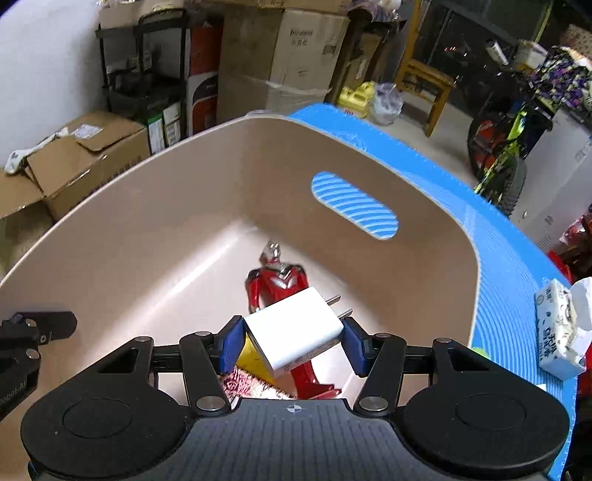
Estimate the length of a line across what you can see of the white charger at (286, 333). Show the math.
Physical size ≈ 4.3 cm
Opposite edges: (257, 350), (331, 309)
Size in pixels = sqrt((331 - 257)^2 + (350 - 309)^2) = 85 px
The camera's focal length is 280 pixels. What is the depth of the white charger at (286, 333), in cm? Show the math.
Distance from the camera = focal length * physical size / size in pixels = 280 * 4.3 / 85 = 14.2 cm
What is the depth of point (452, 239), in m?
0.18
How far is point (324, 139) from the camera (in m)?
0.20
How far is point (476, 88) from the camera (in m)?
1.97
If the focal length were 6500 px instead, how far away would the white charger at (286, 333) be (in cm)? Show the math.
Distance from the camera = focal length * physical size / size in pixels = 6500 * 4.3 / 85 = 328.8 cm
